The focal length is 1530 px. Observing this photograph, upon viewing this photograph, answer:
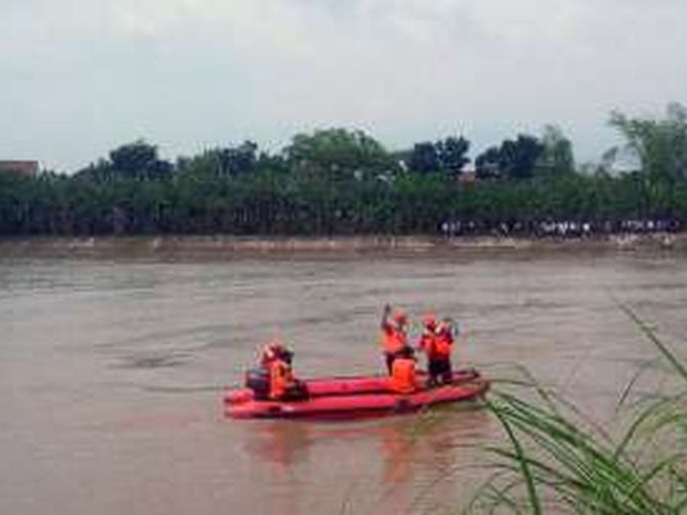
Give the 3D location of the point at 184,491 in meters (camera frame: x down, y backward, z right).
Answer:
(1.99, -12.98, -1.34)

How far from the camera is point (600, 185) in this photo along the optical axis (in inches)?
2670

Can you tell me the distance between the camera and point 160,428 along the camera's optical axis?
16.8 meters

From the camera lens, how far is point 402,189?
6760 centimetres

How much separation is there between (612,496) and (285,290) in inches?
1537

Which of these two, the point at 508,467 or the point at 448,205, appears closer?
the point at 508,467

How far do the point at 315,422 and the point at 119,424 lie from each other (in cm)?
236

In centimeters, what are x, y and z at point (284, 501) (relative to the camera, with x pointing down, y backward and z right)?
(199, -1249, -48)

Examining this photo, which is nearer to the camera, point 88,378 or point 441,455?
point 441,455

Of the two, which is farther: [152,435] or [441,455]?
[152,435]

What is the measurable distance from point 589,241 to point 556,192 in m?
3.50

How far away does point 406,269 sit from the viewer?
50887 mm

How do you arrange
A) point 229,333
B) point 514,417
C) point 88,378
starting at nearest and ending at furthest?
1. point 514,417
2. point 88,378
3. point 229,333

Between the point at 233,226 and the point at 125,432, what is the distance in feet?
177

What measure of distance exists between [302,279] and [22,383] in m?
24.5

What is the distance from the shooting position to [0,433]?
56.1 feet

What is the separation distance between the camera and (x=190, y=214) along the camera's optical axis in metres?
70.2

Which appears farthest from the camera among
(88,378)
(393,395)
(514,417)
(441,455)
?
(88,378)

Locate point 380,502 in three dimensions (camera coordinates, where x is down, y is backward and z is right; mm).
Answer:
(1870, -11693, 283)

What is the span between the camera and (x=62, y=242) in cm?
7070

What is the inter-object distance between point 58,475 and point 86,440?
207cm

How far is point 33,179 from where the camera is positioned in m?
75.6

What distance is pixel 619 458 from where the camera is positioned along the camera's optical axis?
220cm
